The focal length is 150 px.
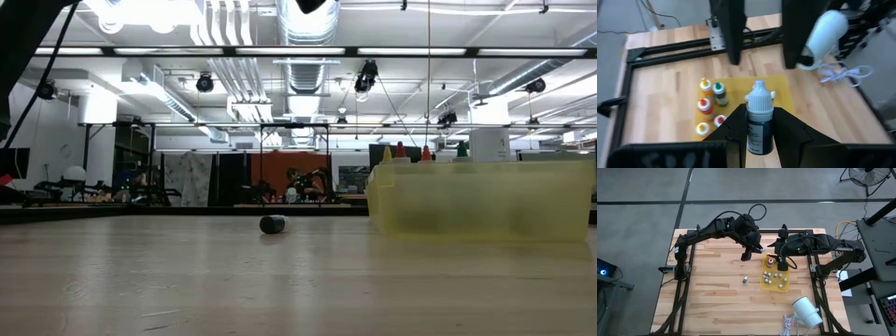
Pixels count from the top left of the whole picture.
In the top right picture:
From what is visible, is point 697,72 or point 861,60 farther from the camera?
point 861,60

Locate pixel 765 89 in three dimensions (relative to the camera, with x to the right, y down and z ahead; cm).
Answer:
(1.1, 0.2, 9.7)

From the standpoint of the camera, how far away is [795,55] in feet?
0.342

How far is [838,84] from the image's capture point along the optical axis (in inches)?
20.10

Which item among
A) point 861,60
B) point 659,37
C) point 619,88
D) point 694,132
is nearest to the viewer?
point 694,132

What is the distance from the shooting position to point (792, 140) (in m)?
0.072

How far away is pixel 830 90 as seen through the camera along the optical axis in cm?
49.9

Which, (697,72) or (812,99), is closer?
(812,99)

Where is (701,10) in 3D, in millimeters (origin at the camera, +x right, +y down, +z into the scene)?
(-615, -1011, 2013)

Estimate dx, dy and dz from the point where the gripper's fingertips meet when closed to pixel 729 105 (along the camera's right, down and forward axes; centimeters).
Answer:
(-6.5, 4.4, 35.5)

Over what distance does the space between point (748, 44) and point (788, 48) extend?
486mm

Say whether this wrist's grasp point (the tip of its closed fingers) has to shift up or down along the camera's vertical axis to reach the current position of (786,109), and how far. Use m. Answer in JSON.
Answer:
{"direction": "down", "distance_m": 0.054}

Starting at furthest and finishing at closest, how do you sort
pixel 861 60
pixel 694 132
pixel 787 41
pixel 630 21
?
pixel 630 21
pixel 861 60
pixel 694 132
pixel 787 41

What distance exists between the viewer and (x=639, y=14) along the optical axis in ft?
6.508

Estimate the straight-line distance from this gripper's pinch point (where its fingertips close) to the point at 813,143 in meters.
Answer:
0.054

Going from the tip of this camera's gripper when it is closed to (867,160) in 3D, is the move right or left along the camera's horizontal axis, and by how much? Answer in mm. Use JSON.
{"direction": "right", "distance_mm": 20}

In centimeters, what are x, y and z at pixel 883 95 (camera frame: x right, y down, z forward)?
(132.5, 10.2, 146.1)

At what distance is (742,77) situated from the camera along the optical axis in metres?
0.514

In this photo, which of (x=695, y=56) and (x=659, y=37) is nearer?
(x=695, y=56)

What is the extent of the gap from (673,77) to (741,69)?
0.236 m

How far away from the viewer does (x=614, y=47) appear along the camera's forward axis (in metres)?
1.693

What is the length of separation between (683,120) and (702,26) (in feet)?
1.299

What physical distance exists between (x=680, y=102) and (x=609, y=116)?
0.697 ft

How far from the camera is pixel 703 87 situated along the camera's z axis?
387 mm

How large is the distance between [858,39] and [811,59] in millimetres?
402

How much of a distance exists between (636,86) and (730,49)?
534 mm

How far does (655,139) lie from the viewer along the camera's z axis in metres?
0.411
